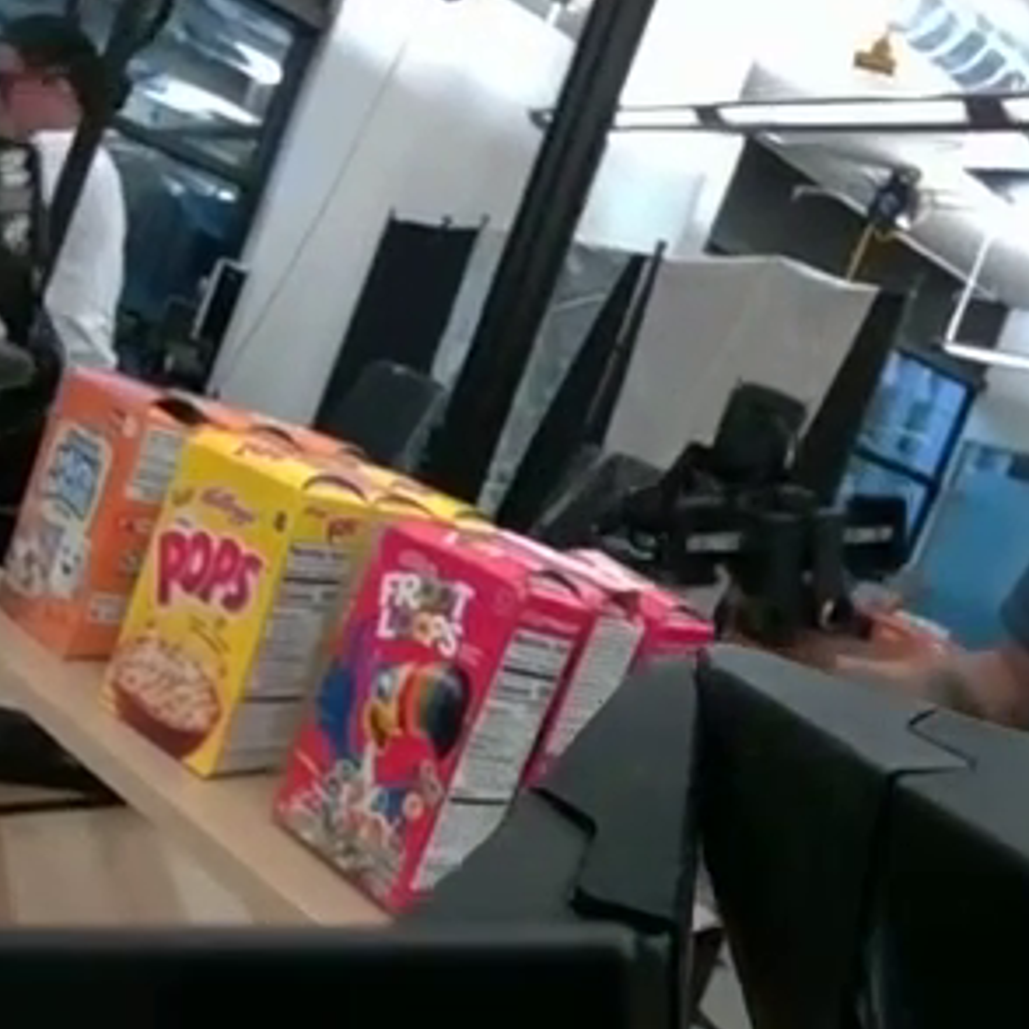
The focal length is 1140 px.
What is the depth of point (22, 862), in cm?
58.8
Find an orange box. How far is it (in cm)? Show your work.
Location: (120, 425)
Endpoints: (62, 651), (156, 391)
Apparent size = sqrt((156 - 62)^2 + (651 - 391)^2) = 276 px
Real size ≈ 12.3 cm
Depth = focal length * real size / apparent size = 1140 * 12.3 / 276 = 50.8 cm
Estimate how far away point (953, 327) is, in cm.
485.5
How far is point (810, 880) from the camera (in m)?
0.064
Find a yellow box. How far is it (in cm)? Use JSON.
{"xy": [267, 530], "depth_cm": 44.8}
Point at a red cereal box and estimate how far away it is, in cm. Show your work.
Location: (470, 617)
Endpoints: (354, 877), (503, 541)
Apparent size = sqrt((503 - 354)^2 + (877 - 541)^2) = 368 px
Real size ≈ 13.2 cm
Depth = focal length * real size / apparent size = 1140 * 13.2 / 368 = 40.9 cm
